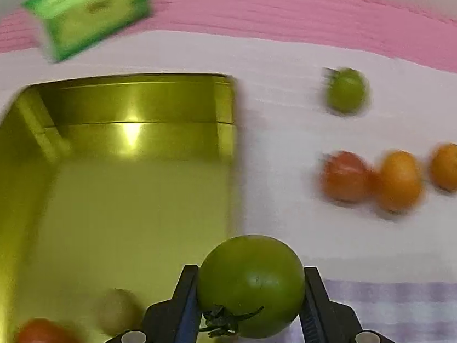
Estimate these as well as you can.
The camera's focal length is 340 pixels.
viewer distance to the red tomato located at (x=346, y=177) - 20.0 cm
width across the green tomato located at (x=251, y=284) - 3.5 cm
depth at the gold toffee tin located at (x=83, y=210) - 20.4 cm
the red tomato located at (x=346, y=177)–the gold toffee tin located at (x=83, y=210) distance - 17.0 cm
